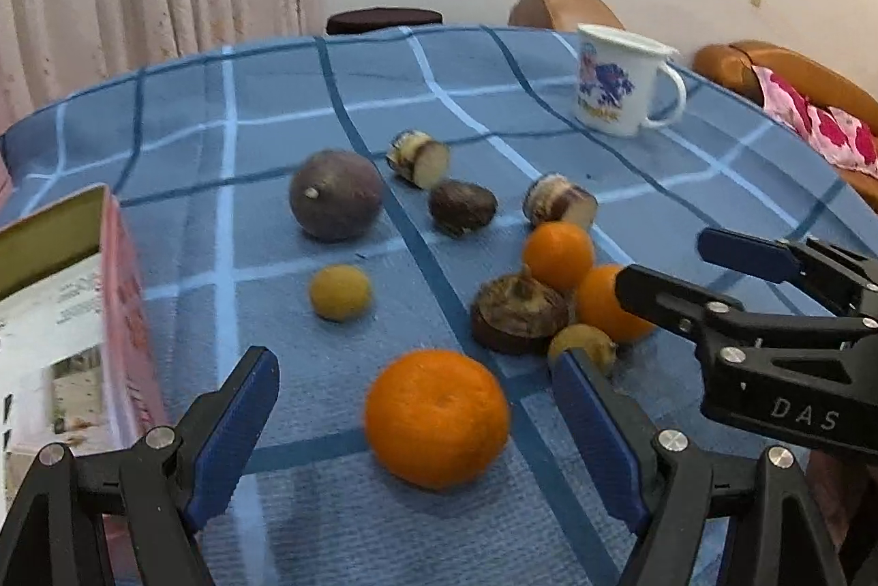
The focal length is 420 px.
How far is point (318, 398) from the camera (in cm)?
15.3
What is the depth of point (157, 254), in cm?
21.8
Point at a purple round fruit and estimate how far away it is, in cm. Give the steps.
Position in the image: (336, 195)
Edges: (288, 196), (383, 196)
Span in pixels = 383 - 288 = 95 px
Actual span ~ 4.9 cm
Distance = focal length * actual span / span in pixels = 420 * 4.9 / 95 = 21.7 cm
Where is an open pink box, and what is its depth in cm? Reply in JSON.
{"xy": [127, 316], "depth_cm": 14.4}
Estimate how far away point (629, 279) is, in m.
0.14
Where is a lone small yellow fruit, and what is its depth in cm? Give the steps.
Position in the image: (339, 293)
Edges: (309, 301), (371, 285)
Span in pixels = sqrt((371 - 309)**2 + (301 - 285)**2) = 64 px
Actual span ~ 2.8 cm
Distance = focal length * actual span / span in pixels = 420 * 2.8 / 64 = 18.4 cm
